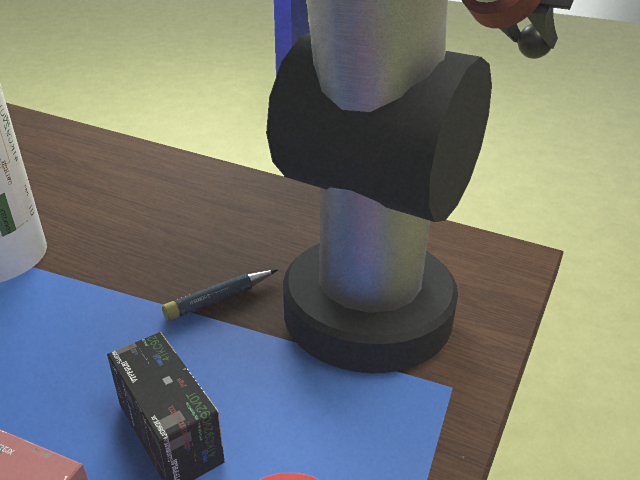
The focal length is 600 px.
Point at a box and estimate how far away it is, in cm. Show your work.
Position in the image: (167, 409)
Opposite edges: (132, 343), (205, 472)
Apparent size = √((205 - 132)² + (472 - 343)²) = 148 px
Actual size ≈ 8.9 cm
Distance from the camera = focal length · actual size / apparent size = 600 · 8.9 / 148 = 36.1 cm
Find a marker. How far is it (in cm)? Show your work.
Position in the image: (213, 294)
Opposite edges: (163, 314), (277, 269)
Apparent size = √((277 - 163)² + (314 - 269)²) = 123 px
Actual size ≈ 10.1 cm
Distance from the camera = focal length · actual size / apparent size = 600 · 10.1 / 123 = 49.3 cm
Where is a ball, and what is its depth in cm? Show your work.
Position in the image: (532, 43)
Opposite edges: (521, 31), (540, 56)
Apparent size = √((540 - 521)² + (56 - 31)²) = 31 px
Actual size ≈ 3.6 cm
Distance from the camera = focal length · actual size / apparent size = 600 · 3.6 / 31 = 69.7 cm
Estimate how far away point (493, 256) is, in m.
0.54
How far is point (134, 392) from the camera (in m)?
0.34
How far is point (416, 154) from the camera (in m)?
0.32
